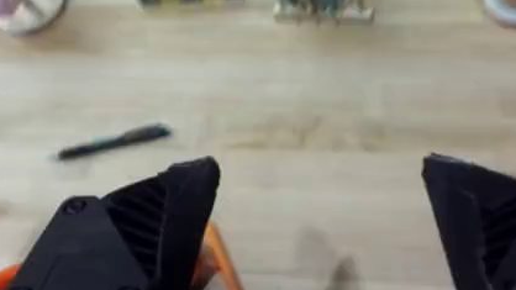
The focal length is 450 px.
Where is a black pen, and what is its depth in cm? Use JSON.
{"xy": [146, 133], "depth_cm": 52.2}
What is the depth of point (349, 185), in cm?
47.2
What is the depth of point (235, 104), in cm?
53.7
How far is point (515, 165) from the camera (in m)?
0.46
